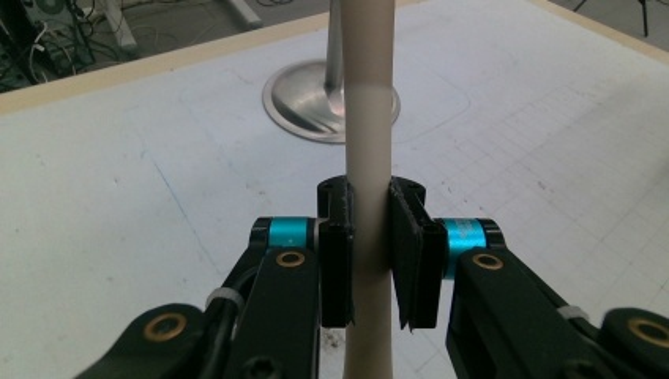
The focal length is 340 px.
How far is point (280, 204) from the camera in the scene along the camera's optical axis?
280 mm

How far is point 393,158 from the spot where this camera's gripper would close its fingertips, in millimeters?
219

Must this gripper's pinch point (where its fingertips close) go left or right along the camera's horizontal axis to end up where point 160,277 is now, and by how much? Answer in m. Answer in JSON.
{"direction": "left", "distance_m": 0.129}

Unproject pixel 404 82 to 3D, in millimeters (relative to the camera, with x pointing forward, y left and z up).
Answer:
(407, -83, 127)

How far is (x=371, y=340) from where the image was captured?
106 mm

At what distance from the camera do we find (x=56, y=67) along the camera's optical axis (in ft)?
4.285

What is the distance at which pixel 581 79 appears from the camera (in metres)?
0.447

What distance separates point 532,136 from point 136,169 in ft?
1.276

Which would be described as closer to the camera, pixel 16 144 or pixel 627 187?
pixel 16 144

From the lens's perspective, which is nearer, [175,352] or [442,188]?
[175,352]

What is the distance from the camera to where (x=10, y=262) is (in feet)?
0.758

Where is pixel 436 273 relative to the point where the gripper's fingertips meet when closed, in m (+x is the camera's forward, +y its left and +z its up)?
(-0.037, -0.013, -0.011)

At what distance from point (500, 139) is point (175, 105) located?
1.105ft

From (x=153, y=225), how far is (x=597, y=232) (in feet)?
1.185

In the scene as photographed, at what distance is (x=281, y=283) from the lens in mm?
62

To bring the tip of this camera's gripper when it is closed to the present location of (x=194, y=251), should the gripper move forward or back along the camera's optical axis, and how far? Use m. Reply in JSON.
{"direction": "forward", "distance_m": 0.134}

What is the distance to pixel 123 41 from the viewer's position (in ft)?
4.722

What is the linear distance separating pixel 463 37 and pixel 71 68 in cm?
151.7

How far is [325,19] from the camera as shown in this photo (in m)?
0.494

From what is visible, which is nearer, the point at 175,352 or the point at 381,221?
the point at 175,352

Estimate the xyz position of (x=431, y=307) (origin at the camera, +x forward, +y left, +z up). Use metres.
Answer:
(0.078, -0.022, -0.027)

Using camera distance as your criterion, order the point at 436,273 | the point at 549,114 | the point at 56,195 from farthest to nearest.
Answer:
the point at 549,114 → the point at 56,195 → the point at 436,273

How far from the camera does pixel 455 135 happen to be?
35.4cm

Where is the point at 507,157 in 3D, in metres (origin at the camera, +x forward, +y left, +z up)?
(0.338, -0.171, 0.032)

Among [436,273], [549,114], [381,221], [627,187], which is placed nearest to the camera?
[436,273]

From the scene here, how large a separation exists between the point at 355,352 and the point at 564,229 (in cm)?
26.0

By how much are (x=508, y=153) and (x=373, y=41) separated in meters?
0.298
